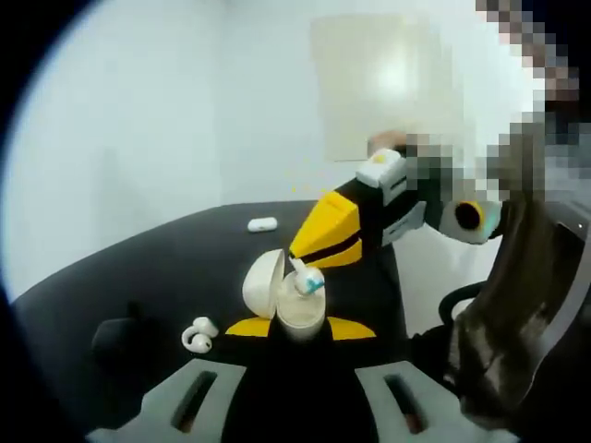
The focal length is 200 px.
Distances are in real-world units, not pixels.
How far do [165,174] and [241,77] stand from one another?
1.915 feet

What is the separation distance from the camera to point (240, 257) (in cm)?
26.7

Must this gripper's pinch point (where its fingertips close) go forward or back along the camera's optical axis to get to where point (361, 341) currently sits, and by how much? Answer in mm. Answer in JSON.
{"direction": "back", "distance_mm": 48}

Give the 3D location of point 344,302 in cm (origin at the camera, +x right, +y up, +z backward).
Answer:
(3.7, -6.4, -15.8)

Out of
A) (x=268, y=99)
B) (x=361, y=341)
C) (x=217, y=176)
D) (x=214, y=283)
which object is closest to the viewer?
(x=361, y=341)

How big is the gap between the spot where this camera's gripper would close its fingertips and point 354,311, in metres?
0.052

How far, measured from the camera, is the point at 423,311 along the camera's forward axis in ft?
2.411

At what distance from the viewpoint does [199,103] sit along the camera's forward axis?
2.180 feet

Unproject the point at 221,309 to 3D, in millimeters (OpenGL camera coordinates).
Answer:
(-73, -74, -155)

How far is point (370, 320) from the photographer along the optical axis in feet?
0.430

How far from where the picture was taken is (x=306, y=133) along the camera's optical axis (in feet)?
2.348

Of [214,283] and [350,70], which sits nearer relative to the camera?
[214,283]

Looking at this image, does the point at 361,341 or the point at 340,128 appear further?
the point at 340,128

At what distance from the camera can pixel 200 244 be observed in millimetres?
339

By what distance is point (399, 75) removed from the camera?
1.685 feet

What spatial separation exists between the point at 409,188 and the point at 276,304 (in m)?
0.120

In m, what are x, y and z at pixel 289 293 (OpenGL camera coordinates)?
(-0.008, -0.040, -0.115)

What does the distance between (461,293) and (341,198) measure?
44.1 cm

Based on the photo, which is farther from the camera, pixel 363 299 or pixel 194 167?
pixel 194 167

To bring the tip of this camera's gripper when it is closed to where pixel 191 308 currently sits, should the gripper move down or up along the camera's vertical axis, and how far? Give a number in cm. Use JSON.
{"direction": "down", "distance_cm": 2.6}

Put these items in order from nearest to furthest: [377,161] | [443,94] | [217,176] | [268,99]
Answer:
1. [377,161]
2. [443,94]
3. [268,99]
4. [217,176]

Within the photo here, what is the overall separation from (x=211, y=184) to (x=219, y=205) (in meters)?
0.111

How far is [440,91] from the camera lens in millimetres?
469

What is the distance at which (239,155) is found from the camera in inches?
32.46

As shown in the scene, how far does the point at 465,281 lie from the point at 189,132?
1.375m

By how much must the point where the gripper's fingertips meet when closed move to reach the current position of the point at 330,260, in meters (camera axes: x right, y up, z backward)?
(0.021, 0.029, -0.004)

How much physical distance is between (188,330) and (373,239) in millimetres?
155
